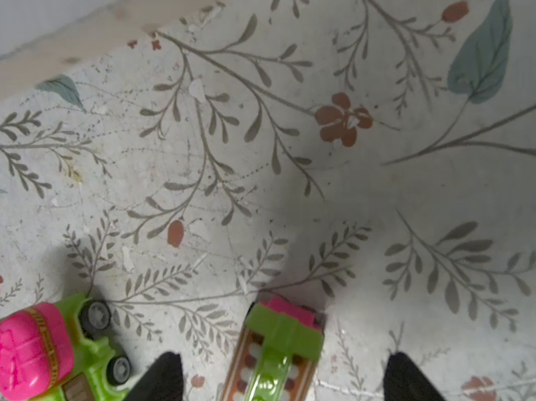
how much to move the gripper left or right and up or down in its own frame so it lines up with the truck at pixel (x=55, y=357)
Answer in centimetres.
The gripper should go 8.4 cm left and 2.7 cm down.
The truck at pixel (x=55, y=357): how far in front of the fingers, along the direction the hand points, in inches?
Approximately 1.0 in.
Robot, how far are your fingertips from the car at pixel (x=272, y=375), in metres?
0.013 m in a straight line.
